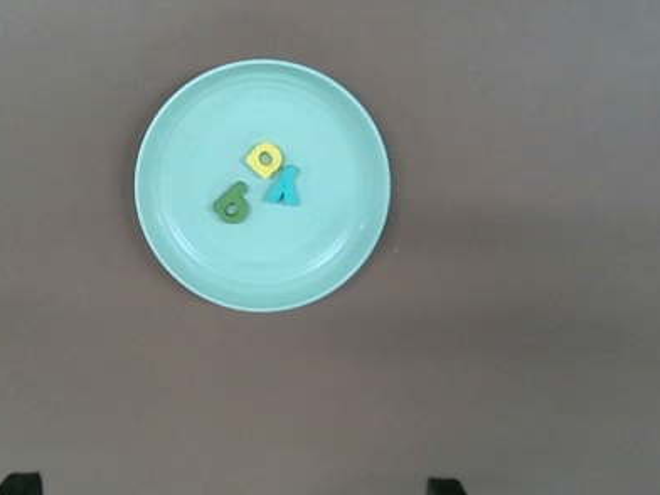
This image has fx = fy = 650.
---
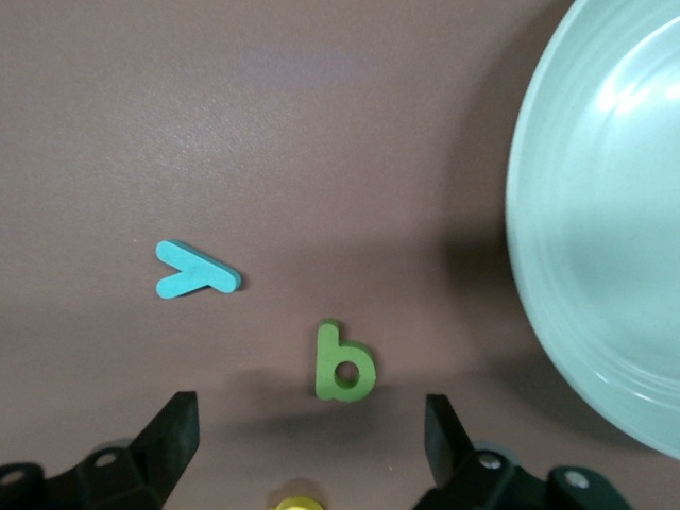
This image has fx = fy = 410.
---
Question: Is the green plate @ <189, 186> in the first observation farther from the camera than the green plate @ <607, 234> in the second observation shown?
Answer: Yes.

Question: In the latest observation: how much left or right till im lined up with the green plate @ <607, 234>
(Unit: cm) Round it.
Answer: 11 right

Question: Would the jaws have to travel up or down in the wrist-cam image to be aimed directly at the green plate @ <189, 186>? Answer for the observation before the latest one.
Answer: up

